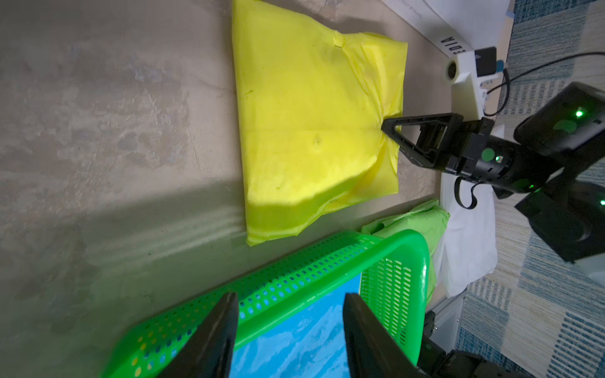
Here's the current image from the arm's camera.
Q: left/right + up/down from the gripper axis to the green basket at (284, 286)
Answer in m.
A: To line the gripper up with the green basket at (284, 286) in its own frame, it should move 0.011m left and 0.074m down.
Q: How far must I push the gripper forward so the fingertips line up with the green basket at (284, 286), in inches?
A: About 2.7in along the axis.
